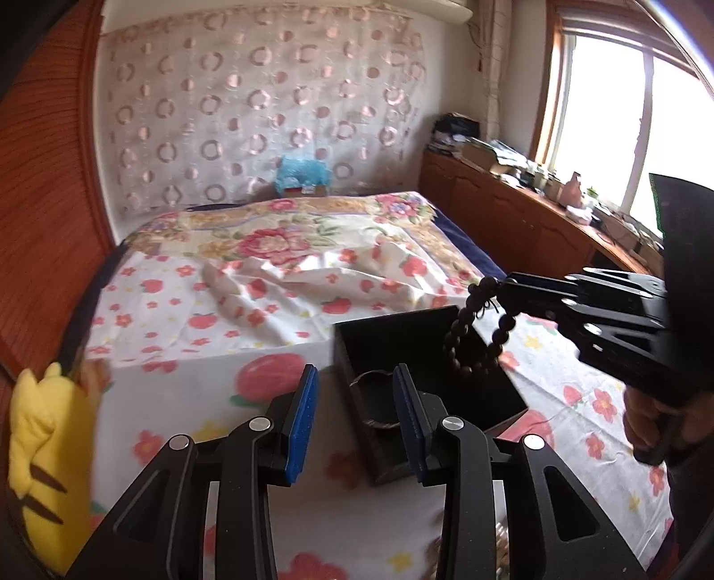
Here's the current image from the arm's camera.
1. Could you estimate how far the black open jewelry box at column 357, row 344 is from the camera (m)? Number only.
0.238
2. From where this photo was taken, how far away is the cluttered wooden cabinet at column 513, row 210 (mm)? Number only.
1318
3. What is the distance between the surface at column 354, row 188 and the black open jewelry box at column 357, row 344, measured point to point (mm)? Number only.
1937
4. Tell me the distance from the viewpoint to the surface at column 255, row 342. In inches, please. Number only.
22.2
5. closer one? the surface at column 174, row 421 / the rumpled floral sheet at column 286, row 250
surface at column 174, row 421
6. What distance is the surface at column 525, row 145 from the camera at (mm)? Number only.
1439
